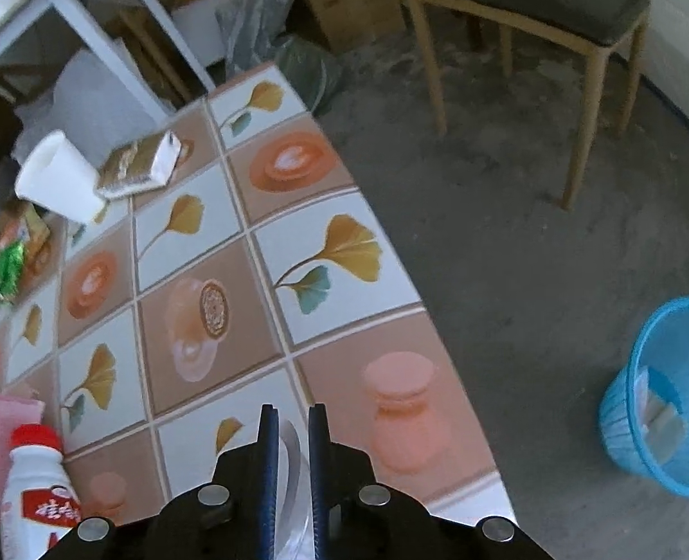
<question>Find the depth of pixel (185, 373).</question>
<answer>Somewhere near 8.7 inches.</answer>
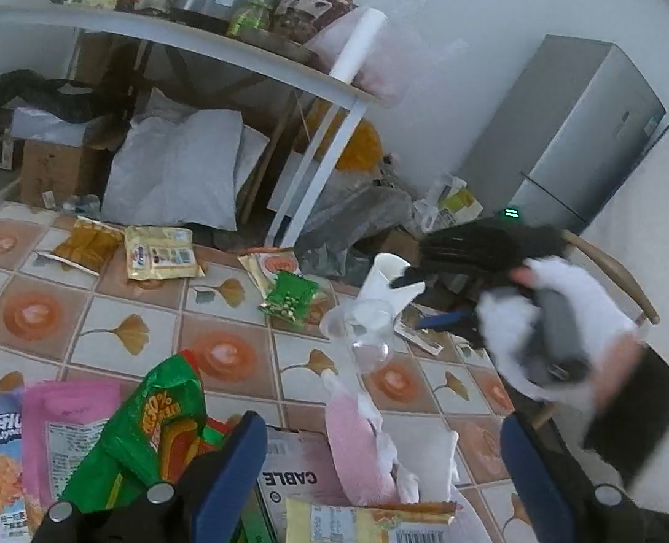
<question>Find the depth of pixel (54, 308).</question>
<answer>Somewhere near 11.4 inches.</answer>
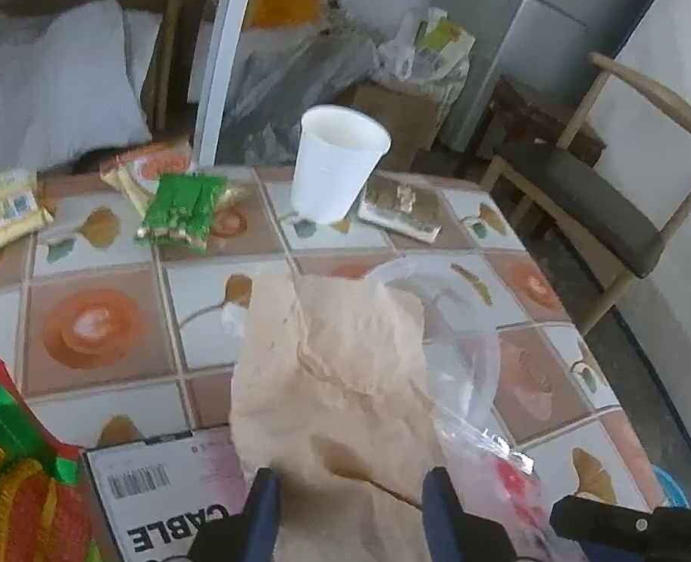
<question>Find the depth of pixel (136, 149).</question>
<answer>Somewhere near 49.7 inches.</answer>
